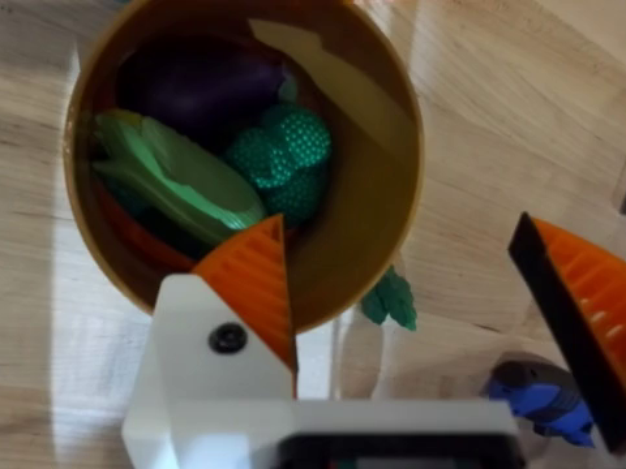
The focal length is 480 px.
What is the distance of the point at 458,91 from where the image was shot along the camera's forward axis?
0.38 metres

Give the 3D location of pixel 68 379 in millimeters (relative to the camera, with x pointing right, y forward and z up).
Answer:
(-151, 286, -90)

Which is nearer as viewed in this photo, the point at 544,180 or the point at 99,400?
the point at 99,400

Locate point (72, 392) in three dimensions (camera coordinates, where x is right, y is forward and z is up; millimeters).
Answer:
(-150, 288, -99)

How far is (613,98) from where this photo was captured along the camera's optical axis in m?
0.43

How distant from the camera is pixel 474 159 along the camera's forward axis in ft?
1.26

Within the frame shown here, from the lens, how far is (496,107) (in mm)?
388

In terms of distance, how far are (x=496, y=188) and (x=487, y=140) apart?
4.0 cm

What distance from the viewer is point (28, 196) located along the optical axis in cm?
26.9

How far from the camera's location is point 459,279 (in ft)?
1.28

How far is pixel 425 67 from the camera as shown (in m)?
0.36

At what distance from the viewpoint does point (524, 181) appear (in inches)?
15.96

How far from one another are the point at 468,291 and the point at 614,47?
0.808 ft

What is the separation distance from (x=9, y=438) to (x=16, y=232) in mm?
125

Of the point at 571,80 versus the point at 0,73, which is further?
the point at 571,80

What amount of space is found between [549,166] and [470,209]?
0.09 meters

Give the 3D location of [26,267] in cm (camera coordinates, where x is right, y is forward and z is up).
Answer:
(-16.9, 27.2, -2.0)

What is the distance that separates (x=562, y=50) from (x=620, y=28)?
2.60 inches

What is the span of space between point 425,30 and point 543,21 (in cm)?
10.9

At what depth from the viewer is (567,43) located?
1.336 ft

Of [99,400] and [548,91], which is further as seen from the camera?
[548,91]
